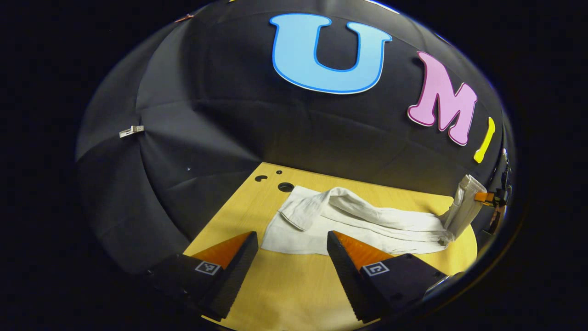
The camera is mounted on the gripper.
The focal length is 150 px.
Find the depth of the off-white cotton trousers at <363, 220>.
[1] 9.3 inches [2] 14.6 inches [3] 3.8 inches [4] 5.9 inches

2

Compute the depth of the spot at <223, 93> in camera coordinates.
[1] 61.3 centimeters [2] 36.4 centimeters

2

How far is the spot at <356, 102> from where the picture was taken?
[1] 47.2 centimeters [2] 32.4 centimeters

2

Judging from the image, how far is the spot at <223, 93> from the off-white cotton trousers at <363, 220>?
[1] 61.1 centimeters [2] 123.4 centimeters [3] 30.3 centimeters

1

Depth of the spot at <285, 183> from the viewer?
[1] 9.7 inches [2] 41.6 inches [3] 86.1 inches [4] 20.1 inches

4

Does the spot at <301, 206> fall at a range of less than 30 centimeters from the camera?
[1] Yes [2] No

2

